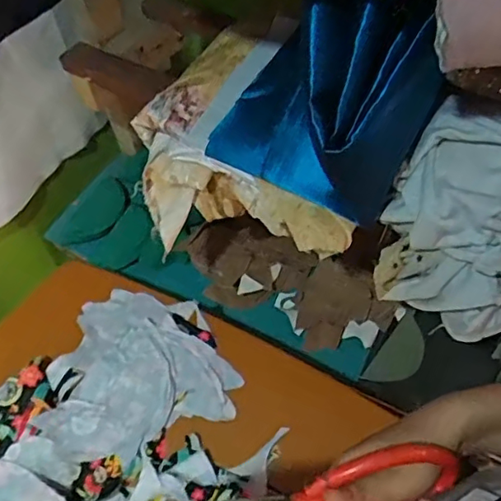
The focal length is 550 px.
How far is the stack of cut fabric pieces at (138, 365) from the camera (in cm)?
59.1
